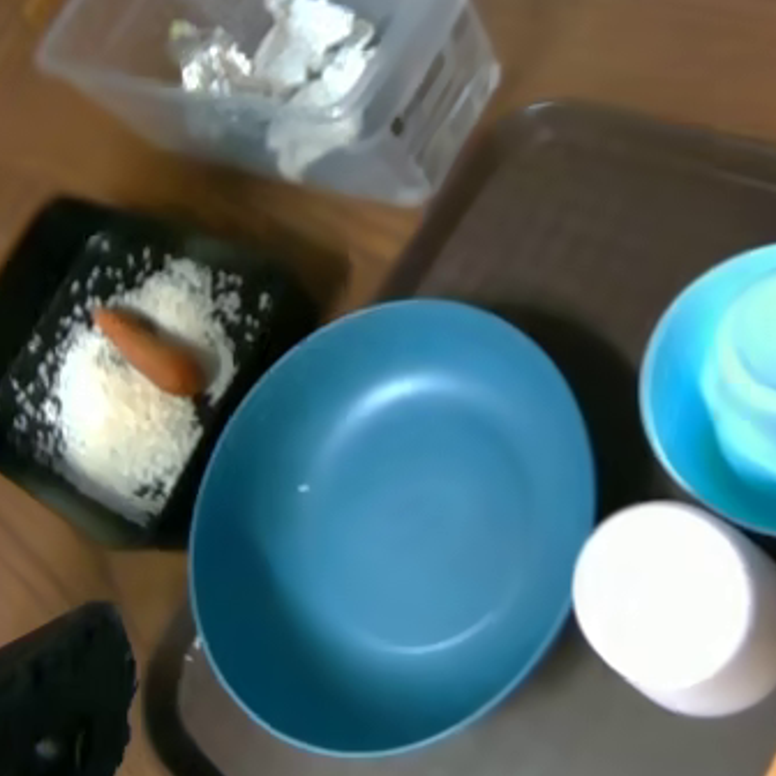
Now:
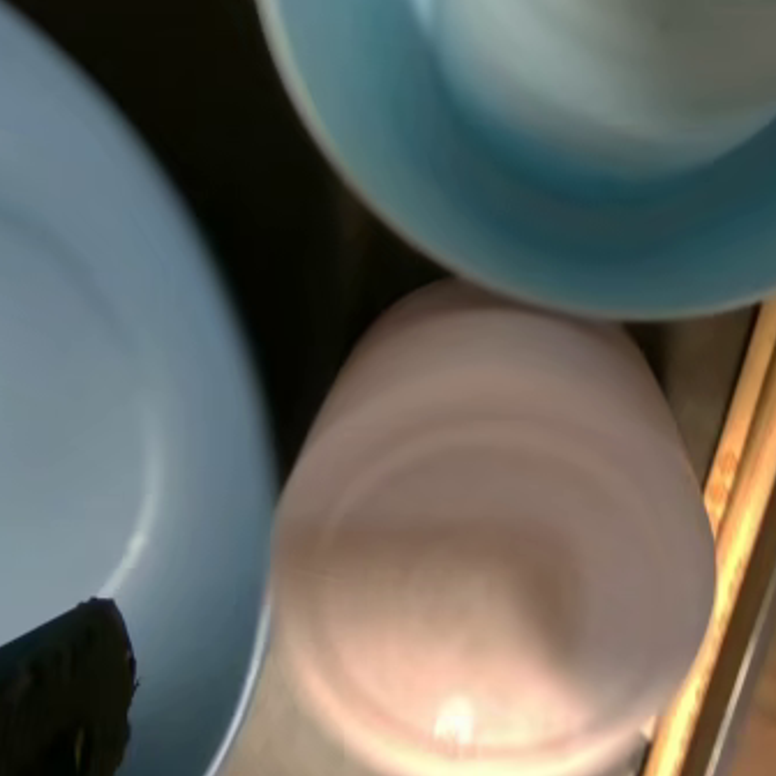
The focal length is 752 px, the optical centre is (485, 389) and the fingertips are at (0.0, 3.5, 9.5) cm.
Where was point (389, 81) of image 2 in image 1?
[692, 436]
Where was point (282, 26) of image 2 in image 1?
[650, 411]
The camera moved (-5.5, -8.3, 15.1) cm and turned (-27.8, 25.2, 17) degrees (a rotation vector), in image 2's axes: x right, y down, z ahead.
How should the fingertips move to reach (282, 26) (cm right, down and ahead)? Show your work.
In image 1: (650, 411)
Lens distortion: small, but the point shifts too little to triangulate reliably
Depth ≈ 11.6 cm
Right of the camera = (x - centre x) * depth / focal length = (282 - 485) * 11.6 / 752 = -3.1 cm
Down from the camera = (y - centre y) * depth / focal length = (26 - 389) * 11.6 / 752 = -5.6 cm
Offset = (right, down, depth) - fingertips = (-3.1, -5.6, 11.6) - (0.0, 3.5, 9.5) = (-3.1, -9.1, 2.1) cm
Between the fingers? no
